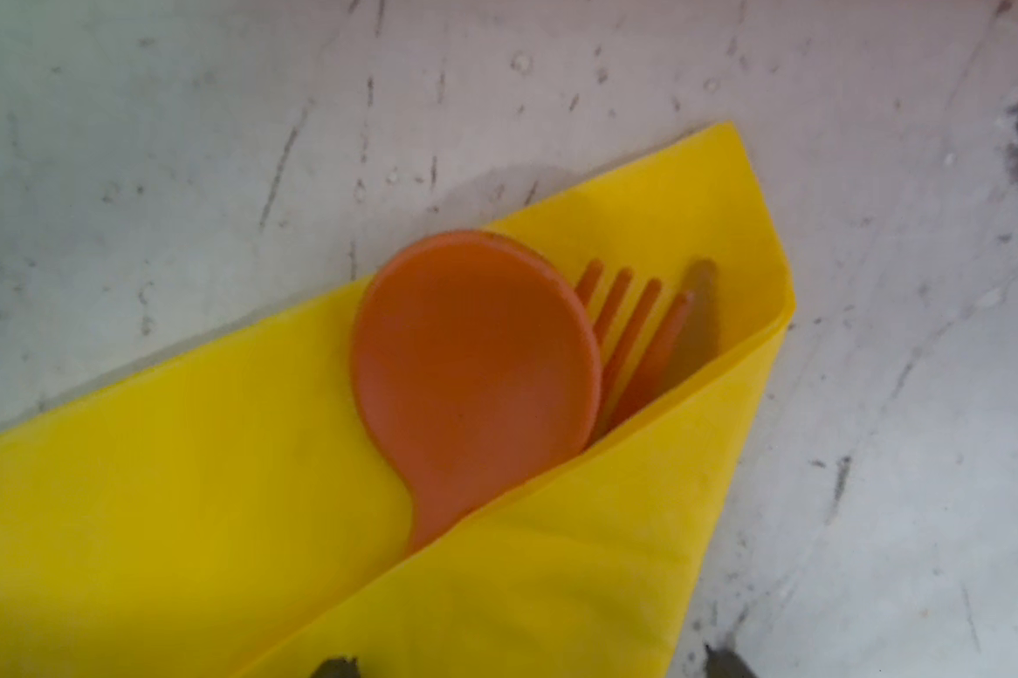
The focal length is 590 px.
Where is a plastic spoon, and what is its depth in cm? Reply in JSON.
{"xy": [471, 359], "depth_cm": 9.1}
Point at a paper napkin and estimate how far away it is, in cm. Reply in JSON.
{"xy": [104, 567], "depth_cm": 10.1}
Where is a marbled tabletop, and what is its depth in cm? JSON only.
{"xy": [60, 113], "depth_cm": 9.7}
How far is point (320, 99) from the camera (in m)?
0.10
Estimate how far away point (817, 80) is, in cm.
10.8
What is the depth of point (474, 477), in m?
0.10
